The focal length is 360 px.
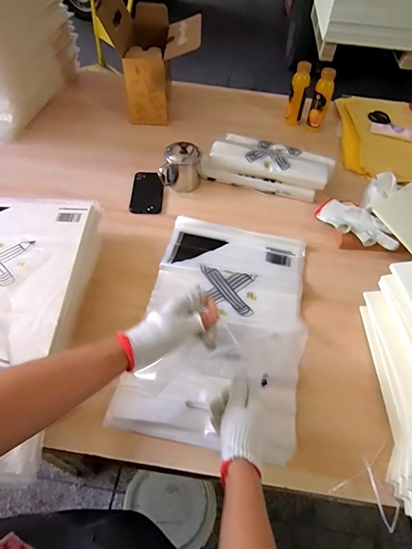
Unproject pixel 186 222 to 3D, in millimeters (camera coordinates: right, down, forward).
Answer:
(-44, -118, 807)

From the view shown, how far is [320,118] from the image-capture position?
103.0cm

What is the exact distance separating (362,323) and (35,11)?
42.58 inches

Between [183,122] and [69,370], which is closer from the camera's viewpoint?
[69,370]

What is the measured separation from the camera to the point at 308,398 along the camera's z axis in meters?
0.59

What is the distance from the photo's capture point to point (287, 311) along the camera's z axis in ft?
2.24

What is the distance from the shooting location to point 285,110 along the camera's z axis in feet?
3.66

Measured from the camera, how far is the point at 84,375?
40.5cm

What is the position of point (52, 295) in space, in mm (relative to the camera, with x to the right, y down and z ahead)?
(-245, 34, 581)

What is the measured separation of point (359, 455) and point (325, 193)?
62.1 cm

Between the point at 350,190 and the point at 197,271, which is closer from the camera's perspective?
the point at 197,271

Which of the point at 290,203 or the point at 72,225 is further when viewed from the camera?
the point at 290,203

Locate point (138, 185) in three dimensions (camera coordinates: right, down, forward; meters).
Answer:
(-0.168, -0.224, 0.898)

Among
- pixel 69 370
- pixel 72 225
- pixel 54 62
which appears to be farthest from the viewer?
pixel 54 62

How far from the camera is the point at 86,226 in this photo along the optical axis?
0.69 meters

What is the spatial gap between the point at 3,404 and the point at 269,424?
0.37m

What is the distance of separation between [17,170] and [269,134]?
71.1 cm

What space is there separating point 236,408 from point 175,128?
0.84 meters

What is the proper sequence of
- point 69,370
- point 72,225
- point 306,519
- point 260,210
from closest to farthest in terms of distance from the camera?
point 69,370 → point 72,225 → point 260,210 → point 306,519

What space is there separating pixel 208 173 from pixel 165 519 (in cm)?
92.1

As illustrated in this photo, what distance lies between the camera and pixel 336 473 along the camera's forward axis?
20.69 inches

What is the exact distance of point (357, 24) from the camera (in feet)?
5.75

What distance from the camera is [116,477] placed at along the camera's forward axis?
1.21 metres
